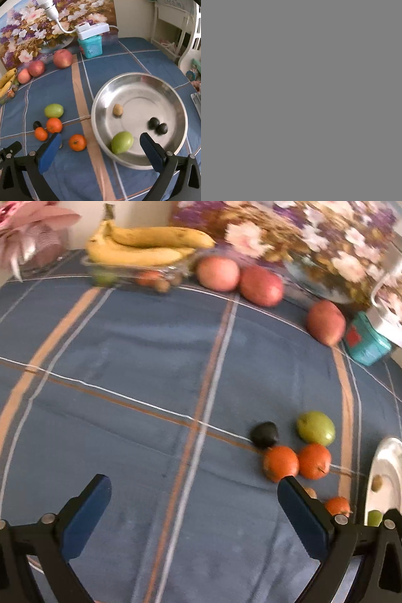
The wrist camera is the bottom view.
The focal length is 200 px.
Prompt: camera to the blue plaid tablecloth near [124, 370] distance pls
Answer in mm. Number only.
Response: 211

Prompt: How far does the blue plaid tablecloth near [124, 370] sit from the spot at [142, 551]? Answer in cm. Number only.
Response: 18.7

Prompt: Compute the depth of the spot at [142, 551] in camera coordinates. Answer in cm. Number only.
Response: 13.6

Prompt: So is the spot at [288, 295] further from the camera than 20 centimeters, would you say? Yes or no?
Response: yes

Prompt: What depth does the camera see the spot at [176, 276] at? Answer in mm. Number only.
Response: 272

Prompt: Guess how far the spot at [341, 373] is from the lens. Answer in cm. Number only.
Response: 27.7

